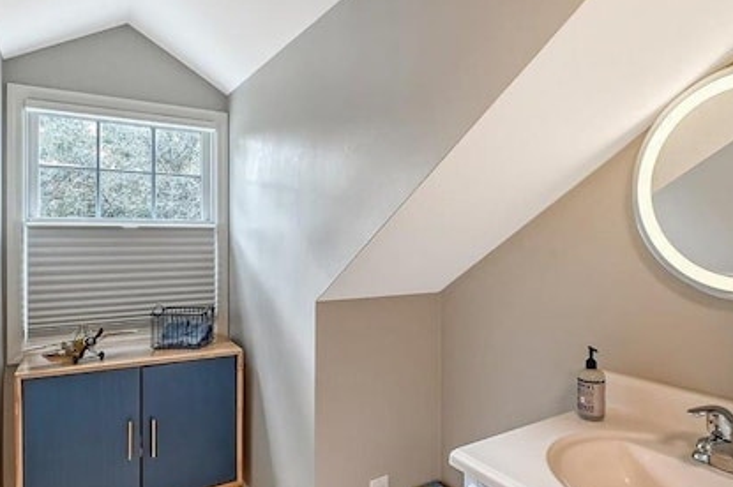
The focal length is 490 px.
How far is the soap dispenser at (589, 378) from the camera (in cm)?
142.1
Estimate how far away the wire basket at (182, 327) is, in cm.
243.4
